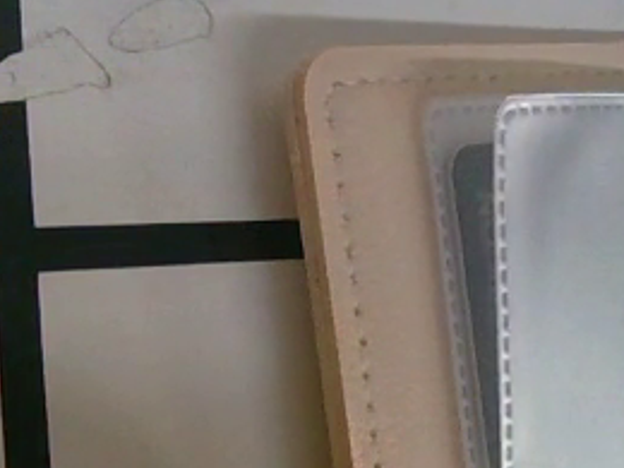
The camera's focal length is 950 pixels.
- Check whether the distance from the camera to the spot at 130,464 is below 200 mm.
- Yes
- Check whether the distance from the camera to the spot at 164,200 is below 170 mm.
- Yes
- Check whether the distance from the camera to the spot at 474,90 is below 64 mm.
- No
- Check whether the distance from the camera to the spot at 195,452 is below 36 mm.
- No
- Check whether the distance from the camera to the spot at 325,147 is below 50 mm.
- No
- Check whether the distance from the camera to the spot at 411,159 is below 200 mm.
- Yes
